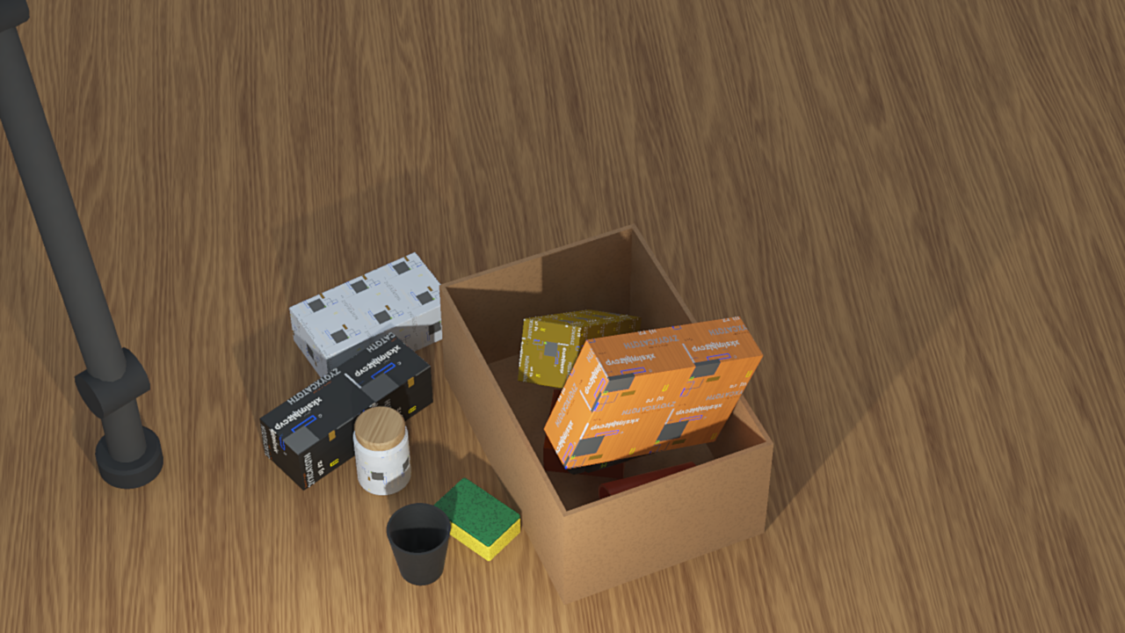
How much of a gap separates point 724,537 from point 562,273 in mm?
392

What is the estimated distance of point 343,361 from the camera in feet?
9.352

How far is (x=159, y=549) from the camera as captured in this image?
271.2 centimetres

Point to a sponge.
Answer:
(479,519)

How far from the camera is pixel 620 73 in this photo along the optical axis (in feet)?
10.715

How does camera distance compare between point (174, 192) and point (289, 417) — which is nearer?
point (289, 417)

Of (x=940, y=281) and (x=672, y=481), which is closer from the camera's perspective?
(x=672, y=481)

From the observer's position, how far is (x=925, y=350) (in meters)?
2.916

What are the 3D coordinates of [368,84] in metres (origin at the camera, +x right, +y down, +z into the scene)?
(-0.276, -0.329, 3.251)

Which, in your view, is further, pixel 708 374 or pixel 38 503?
pixel 38 503

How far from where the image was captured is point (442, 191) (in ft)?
10.200

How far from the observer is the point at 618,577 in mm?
2662

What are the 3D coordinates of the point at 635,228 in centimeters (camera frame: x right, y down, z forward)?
(9.1, -10.9, 282.6)

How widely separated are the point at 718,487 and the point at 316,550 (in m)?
0.486

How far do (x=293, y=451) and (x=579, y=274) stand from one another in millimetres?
422

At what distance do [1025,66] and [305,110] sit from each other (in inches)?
40.49

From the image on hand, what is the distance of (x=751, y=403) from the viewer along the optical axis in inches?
112.52

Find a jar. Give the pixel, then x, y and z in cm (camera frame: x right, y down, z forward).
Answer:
[381,451], at (-21.3, 15.9, 270.1)

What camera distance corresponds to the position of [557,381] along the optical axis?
268.3 centimetres
